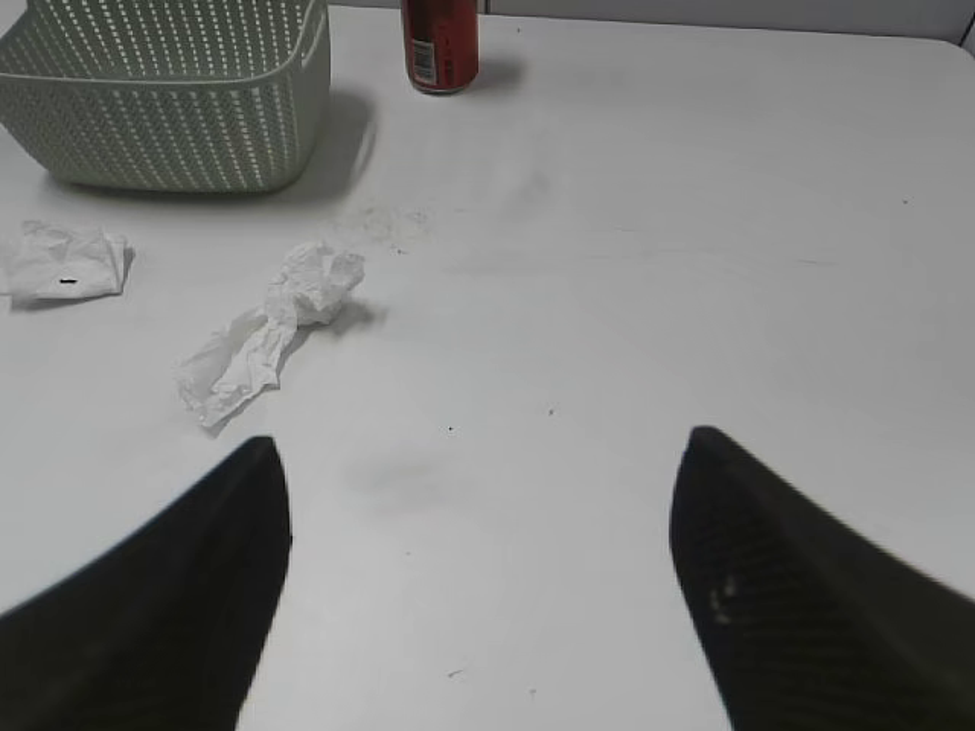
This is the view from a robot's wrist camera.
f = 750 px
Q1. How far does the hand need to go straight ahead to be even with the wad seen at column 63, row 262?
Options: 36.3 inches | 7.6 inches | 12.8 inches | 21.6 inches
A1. 12.8 inches

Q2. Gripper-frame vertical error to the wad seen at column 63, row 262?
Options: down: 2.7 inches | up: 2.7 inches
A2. down: 2.7 inches

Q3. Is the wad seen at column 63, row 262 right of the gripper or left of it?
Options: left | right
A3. left

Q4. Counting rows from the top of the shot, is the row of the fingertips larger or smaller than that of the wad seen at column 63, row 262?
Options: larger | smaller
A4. larger

